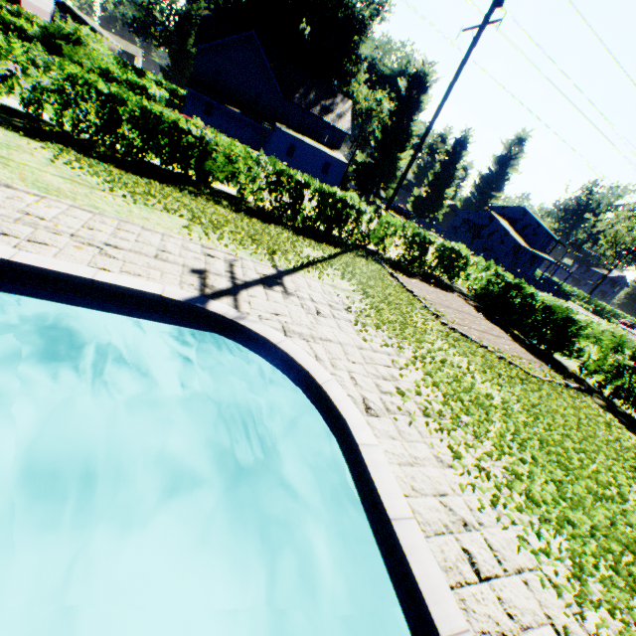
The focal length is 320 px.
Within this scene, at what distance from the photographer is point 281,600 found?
14.7 ft

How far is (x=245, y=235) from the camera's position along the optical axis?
8.59 metres

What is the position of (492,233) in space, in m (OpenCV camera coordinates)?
(26.79, -13.05, 48.84)

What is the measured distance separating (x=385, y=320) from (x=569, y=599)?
16.8ft

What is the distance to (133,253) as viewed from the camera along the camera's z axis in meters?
5.24

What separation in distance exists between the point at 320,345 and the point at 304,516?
2488 mm

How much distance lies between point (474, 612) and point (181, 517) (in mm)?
4243

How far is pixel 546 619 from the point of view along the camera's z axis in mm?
2873

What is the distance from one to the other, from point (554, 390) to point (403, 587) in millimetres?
8327

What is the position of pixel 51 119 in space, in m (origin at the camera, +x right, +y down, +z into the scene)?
(-7.56, -5.62, 9.01)

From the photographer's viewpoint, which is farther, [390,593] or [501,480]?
[501,480]

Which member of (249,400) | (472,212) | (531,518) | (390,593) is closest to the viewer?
(390,593)

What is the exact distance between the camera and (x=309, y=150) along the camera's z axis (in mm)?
39906

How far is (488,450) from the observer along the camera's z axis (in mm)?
4750

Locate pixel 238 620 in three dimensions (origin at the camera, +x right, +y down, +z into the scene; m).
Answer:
(-1.05, 4.01, 4.21)

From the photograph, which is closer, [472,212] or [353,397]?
[353,397]

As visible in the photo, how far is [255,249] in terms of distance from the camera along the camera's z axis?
8.02 meters

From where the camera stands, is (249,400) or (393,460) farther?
(249,400)

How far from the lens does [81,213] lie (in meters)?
5.67

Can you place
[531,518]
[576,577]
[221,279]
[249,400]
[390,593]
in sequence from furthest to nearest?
1. [221,279]
2. [249,400]
3. [531,518]
4. [576,577]
5. [390,593]

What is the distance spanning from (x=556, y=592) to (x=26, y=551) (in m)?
6.06

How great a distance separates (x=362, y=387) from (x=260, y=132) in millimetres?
45559

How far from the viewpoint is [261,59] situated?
37719mm
